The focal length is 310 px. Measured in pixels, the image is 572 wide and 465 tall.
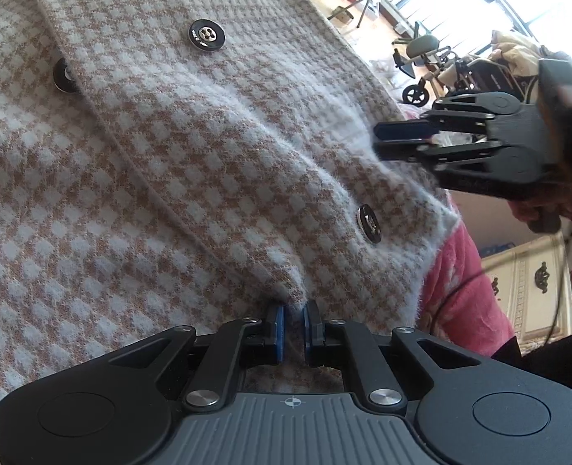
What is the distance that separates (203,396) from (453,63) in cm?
187.6

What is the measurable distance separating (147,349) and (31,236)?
0.07 m

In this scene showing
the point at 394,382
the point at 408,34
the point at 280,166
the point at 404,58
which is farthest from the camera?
the point at 408,34

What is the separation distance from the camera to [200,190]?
0.14m

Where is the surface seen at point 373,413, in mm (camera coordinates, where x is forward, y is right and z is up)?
(58, 19, -40)

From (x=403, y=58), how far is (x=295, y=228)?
1.96 metres

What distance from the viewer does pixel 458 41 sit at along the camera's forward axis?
2.08 meters

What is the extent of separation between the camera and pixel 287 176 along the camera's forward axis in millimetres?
155

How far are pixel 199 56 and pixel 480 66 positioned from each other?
164.3 cm

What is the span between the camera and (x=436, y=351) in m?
0.08

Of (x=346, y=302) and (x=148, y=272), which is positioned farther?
(x=346, y=302)

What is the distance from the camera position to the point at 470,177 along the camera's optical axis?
176 millimetres

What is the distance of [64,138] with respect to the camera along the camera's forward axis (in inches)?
4.38

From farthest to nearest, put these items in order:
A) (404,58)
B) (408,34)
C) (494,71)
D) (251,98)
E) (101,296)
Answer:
(408,34) → (404,58) → (494,71) → (251,98) → (101,296)

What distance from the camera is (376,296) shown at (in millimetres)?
175

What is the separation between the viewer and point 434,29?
7.048 feet

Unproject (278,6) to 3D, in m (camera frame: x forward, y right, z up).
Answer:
(0.244, -0.009, 0.220)

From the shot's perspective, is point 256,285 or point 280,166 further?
point 280,166

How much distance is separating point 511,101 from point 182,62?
0.26 metres

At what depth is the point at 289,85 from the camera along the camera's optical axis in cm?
20.2

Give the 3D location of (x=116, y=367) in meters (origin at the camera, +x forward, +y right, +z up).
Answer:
(0.068, -0.045, -0.036)

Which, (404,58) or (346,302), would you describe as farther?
(404,58)

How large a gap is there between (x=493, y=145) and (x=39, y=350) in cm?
27.1
